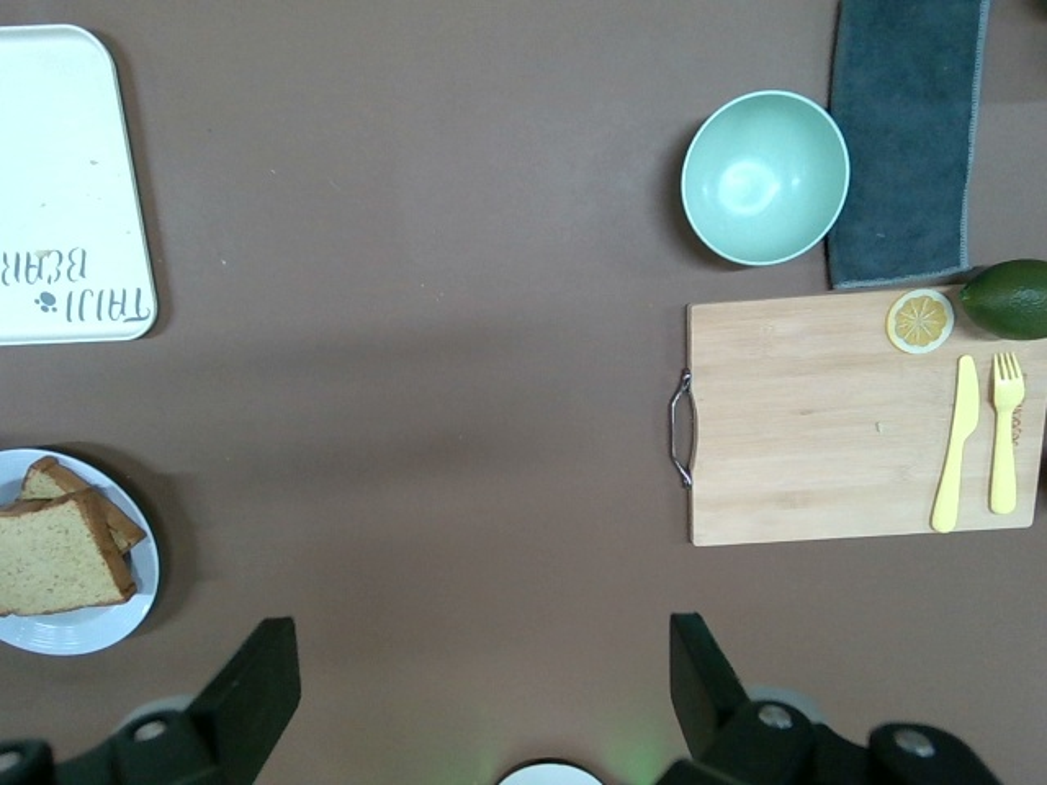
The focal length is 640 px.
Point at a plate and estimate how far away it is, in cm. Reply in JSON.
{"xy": [85, 630], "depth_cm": 64.0}
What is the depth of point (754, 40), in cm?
52.4
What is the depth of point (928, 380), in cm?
57.7
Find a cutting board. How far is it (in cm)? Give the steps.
Location: (823, 424)
Opposite edges: (862, 294), (872, 536)
Span in pixels = √((872 - 862)² + (536 - 294)²) = 242 px
Real span ≈ 23.6 cm
Depth = focal length · real span / span in pixels = 640 · 23.6 / 242 = 62.4 cm
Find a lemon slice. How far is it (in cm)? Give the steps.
Location: (921, 318)
Opposite edges: (887, 322), (954, 322)
Span in pixels = 954 - 887 = 67 px
Real span ≈ 6.0 cm
Depth = focal length · real span / span in pixels = 640 · 6.0 / 67 = 57.3 cm
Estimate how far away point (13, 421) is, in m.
0.618
